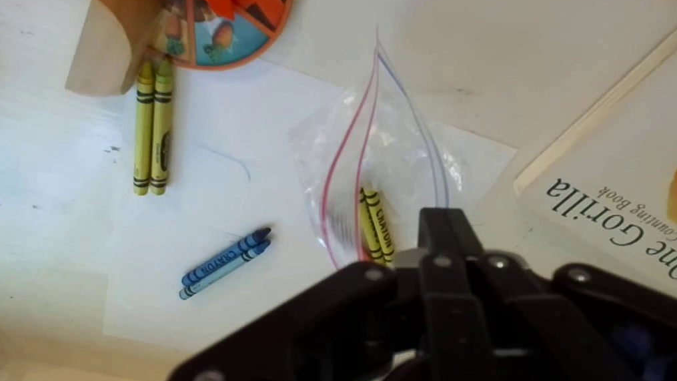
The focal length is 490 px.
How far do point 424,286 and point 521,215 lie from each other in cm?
22.0

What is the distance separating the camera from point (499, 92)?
258 mm

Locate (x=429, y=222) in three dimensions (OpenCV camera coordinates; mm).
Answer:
(29, 10, 153)

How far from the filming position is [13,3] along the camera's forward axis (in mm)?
238

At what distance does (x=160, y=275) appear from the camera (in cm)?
36.0

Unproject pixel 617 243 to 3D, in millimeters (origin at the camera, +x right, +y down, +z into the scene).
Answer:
(177, 34, 307)

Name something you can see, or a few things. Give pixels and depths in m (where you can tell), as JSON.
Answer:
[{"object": "see-through zip bag", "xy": [400, 147]}, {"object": "round disc", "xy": [239, 49], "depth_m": 0.244}, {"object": "wooden block", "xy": [104, 49], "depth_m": 0.223}]

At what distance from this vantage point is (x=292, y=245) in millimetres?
335

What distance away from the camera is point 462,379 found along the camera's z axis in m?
0.078

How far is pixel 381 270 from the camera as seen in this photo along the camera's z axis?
0.397 feet

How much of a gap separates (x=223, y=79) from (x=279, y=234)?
0.115 meters

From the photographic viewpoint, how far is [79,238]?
1.112 ft

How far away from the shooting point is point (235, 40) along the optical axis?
0.241m

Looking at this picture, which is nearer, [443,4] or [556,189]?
[443,4]

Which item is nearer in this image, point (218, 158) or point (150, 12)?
point (150, 12)

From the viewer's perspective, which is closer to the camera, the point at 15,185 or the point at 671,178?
the point at 671,178

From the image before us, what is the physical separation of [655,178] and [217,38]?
0.251 meters

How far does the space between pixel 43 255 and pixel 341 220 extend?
0.214 metres
